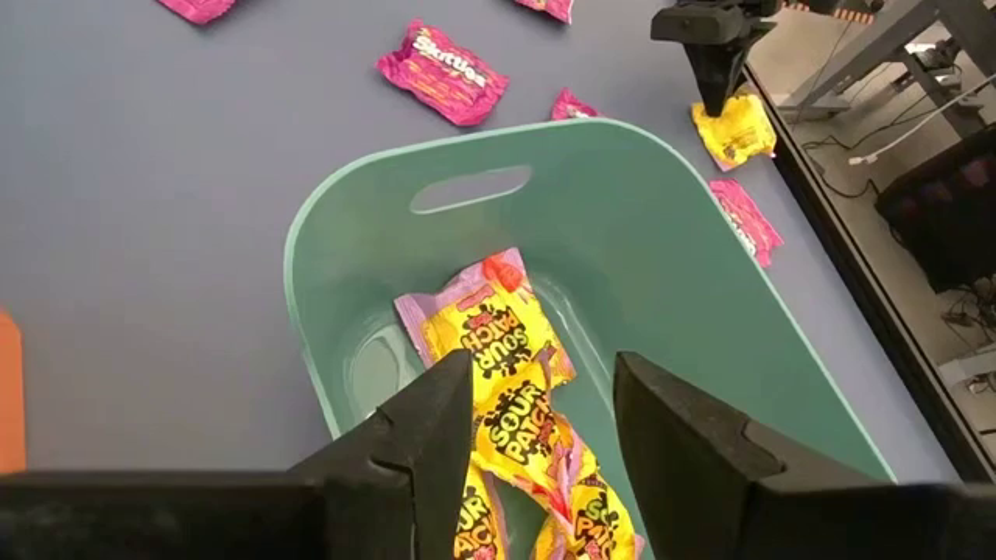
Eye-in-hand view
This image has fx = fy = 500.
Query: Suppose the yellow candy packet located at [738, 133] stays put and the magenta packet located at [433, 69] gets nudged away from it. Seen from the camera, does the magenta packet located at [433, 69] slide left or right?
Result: left
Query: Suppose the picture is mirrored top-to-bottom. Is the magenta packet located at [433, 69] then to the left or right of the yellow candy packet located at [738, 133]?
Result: left
